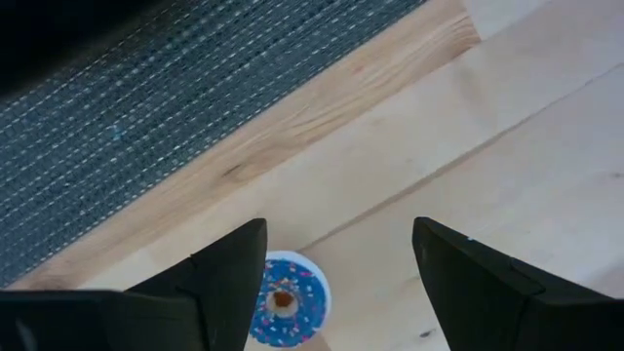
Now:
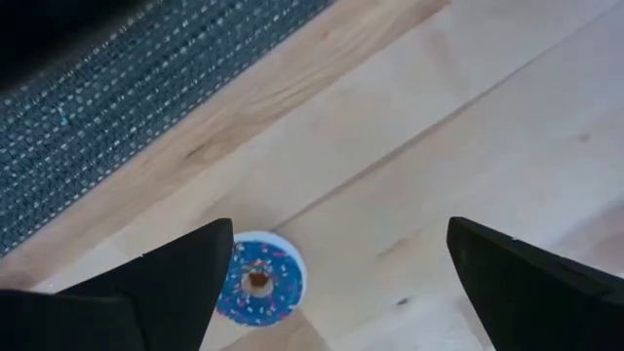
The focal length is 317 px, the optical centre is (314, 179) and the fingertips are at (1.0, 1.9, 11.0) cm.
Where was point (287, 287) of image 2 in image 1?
[311, 308]
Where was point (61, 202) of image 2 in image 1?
[105, 211]
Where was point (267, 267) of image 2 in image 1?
[293, 287]
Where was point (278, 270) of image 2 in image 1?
[303, 291]
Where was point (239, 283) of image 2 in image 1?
[264, 301]
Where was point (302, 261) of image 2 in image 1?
[327, 284]
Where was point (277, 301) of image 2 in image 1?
[301, 322]
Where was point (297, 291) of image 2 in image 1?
[321, 313]
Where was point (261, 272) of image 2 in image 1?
[287, 291]
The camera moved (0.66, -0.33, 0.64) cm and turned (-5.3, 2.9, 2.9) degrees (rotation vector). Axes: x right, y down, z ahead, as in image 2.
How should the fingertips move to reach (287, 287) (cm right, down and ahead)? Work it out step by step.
In image 1: (311, 308)
Lens distortion: small
Without the rotation = (311, 308) rotated by (5.3, -2.9, -2.9) degrees = (301, 275)
Disparity in x = 301 − 287 = 14 px
Pixels from centre = 301 − 314 = -13 px
Depth = (focal length × move right − pixels from centre × move ahead) ÷ disparity = (317 × 0.66 − (-13) × 0.64) ÷ 14 = (209.22 − (-8.32)) ÷ 14 = 217.54 ÷ 14 = 15.5 cm
Right of the camera = (x − centre x) × depth ÷ focal length = (287 − 314) × 15.5 ÷ 317 = -1.3 cm
Down from the camera = (y − centre y) × depth ÷ focal length = (287 − 179) × 15.5 ÷ 317 = 5.3 cm
From the fingertips = (right, down, depth) − fingertips = (-1.3, 5.3, 15.5) − (1.0, 1.9, 11.0) = (-2.3, 3.4, 4.5) cm
Between the fingers? no
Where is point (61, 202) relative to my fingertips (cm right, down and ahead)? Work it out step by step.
In image 1: (105, 211)
Lens distortion: small
Without the rotation = (105, 211) rotated by (5.3, -2.9, -2.9) degrees = (84, 193)
Disparity in x = 84 − 61 = 23 px
Pixels from centre = 84 − 314 = -230 px
Depth = (focal length × move right − pixels from centre × move ahead) ÷ disparity = (317 × 0.66 − (-230) × 0.64) ÷ 23 = (209.22 − (-147.2)) ÷ 23 = 356.42 ÷ 23 = 15.5 cm
Right of the camera = (x − centre x) × depth ÷ focal length = (61 − 314) × 15.5 ÷ 317 = -12.4 cm
Down from the camera = (y − centre y) × depth ÷ focal length = (202 − 179) × 15.5 ÷ 317 = 1.1 cm
From the fingertips = (right, down, depth) − fingertips = (-12.4, 1.1, 15.5) − (1.0, 1.9, 11.0) = (-13.4, -0.8, 4.5) cm
Between the fingers? no
